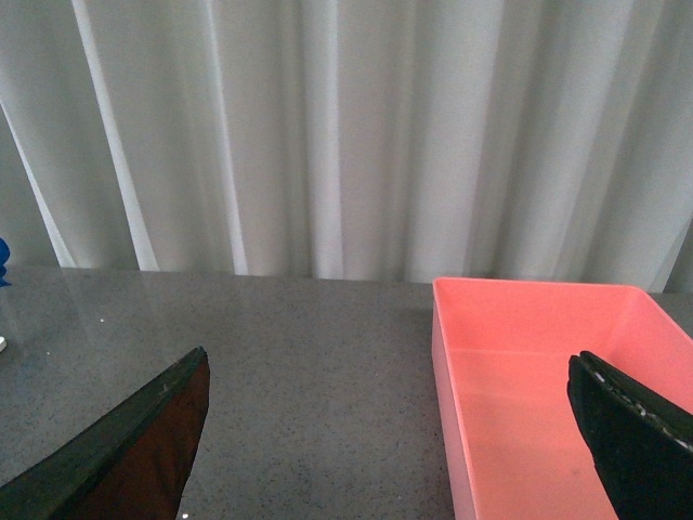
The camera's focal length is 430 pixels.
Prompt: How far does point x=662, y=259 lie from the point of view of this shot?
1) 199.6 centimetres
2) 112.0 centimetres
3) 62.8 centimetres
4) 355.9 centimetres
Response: 3

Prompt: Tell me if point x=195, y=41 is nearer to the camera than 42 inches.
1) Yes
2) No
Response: 1

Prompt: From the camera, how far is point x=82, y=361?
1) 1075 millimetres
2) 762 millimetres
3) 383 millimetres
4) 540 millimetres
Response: 4

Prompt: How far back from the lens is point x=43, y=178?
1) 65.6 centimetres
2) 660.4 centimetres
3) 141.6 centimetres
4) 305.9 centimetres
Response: 1

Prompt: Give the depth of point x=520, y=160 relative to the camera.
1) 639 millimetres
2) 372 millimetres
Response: 1

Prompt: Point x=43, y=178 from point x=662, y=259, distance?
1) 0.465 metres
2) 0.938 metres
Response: 2

